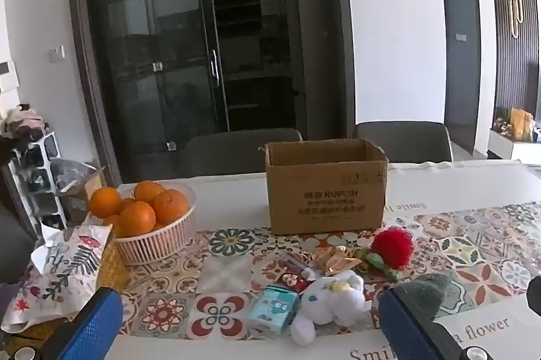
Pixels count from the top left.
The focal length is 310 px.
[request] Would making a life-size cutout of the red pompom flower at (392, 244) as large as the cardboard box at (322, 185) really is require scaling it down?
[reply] no
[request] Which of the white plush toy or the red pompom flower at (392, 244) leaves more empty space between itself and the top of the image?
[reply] the white plush toy
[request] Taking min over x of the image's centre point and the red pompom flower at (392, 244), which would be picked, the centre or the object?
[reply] the centre
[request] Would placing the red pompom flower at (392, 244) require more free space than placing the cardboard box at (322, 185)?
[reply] no
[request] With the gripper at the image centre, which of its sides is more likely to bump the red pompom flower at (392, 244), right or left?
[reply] right
